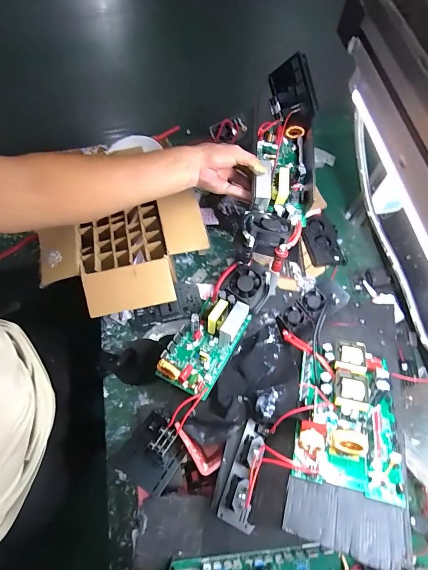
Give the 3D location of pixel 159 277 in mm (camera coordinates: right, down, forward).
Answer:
(-88, -12, 519)

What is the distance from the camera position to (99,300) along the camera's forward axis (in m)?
0.519

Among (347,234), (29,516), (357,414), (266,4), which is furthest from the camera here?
(266,4)

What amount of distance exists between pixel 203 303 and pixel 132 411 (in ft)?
0.780

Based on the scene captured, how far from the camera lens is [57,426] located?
65.0cm

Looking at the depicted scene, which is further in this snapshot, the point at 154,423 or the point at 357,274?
the point at 357,274

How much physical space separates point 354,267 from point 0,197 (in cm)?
62.3

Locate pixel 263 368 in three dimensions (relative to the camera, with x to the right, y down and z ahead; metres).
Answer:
(0.081, 0.139, 0.528)

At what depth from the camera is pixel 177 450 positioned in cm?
52.1

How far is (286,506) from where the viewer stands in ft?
1.249

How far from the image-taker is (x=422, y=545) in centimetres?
43.4

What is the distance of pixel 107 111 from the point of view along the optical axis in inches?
47.87

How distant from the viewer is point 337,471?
40.4cm

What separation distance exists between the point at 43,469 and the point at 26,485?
18.5 cm

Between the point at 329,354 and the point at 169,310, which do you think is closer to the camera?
the point at 329,354

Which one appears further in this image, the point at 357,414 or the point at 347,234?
the point at 347,234

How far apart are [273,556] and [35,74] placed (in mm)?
1526

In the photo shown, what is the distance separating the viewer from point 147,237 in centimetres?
56.5

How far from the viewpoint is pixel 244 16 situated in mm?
1139

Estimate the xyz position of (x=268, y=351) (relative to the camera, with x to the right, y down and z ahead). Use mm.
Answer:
(93, 113, 546)

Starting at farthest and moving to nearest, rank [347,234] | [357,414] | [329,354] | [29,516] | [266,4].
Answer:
[266,4] → [347,234] → [29,516] → [329,354] → [357,414]

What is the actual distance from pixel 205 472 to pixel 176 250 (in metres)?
0.352

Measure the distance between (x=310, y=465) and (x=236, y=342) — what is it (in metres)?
0.228
